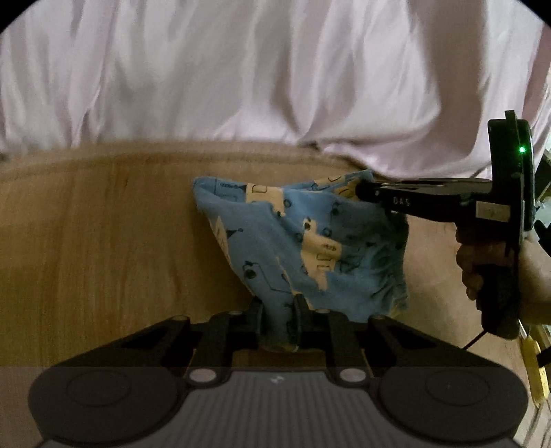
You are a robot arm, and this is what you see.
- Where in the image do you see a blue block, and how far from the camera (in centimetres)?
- The camera can't see the blue block from here.
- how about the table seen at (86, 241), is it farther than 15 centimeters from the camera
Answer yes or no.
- yes
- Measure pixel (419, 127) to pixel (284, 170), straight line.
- ~27.9 centimeters
